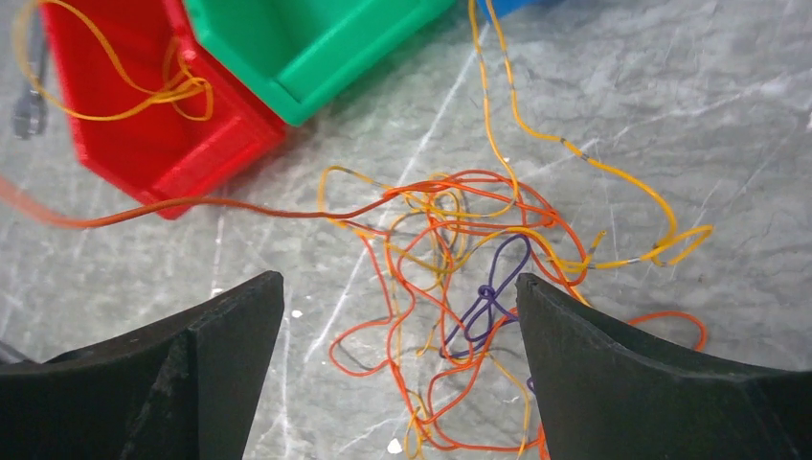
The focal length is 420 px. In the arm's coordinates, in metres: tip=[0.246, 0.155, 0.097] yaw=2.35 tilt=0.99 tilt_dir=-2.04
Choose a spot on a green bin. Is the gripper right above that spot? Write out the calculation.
Green bin: at (269, 42)
Going straight down, the gripper lands at: (477, 268)
Gap right in the image ≈ -0.122 m
Gap up in the image ≈ 0.141 m
Image right, in the arm's axes = (cos(yaw), sin(yaw)) = (cos(2.35), sin(2.35)) = (-0.703, 0.711)
Image up, in the arm's axes = (-sin(yaw), cos(yaw)) = (-0.711, -0.703)
Move = gap right × image right + gap up × image up = -0.122 × (-0.703, 0.711) + 0.141 × (-0.711, -0.703) = (-0.014, -0.186) m
Target = tip + move = (0.246, 0.155) + (-0.014, -0.186) = (0.232, -0.031) m
Length of the move = √((-0.014)² + (-0.186)²) = 0.187 m
Lined up (within 0.02 m)? 0.187 ≥ 0.02, so no
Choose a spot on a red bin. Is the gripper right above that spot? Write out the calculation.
Red bin: at (133, 153)
Going straight down, the gripper lands at: (477, 268)
Gap right in the image ≈ -0.233 m
Gap up in the image ≈ 0.078 m
Image right, in the arm's axes = (cos(yaw), sin(yaw)) = (cos(2.35), sin(2.35)) = (-0.703, 0.711)
Image up, in the arm's axes = (-sin(yaw), cos(yaw)) = (-0.711, -0.703)
Move = gap right × image right + gap up × image up = -0.233 × (-0.703, 0.711) + 0.078 × (-0.711, -0.703) = (0.108, -0.220) m
Target = tip + move = (0.246, 0.155) + (0.108, -0.220) = (0.354, -0.065) m
Length of the move = √(0.108² + (-0.220)²) = 0.245 m
Lined up (within 0.02 m)? 0.245 ≥ 0.02, so no
